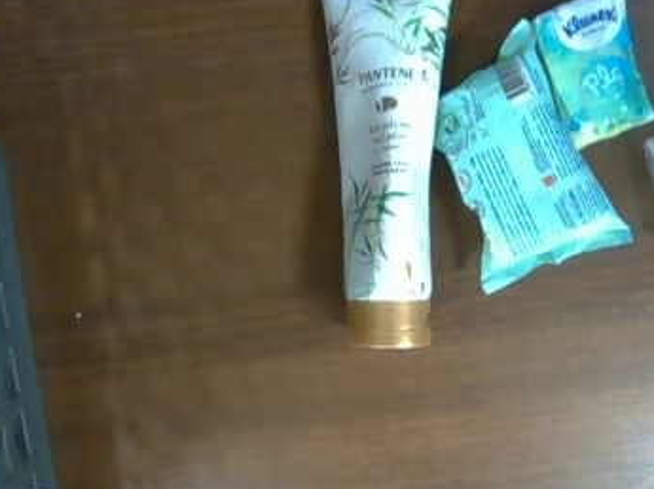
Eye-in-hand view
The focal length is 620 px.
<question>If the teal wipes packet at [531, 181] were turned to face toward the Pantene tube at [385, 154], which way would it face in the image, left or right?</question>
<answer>left</answer>
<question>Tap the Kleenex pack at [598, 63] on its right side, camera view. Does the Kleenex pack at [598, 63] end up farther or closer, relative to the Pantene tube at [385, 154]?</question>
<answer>closer</answer>
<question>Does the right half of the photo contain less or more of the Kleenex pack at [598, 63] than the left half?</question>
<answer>more</answer>
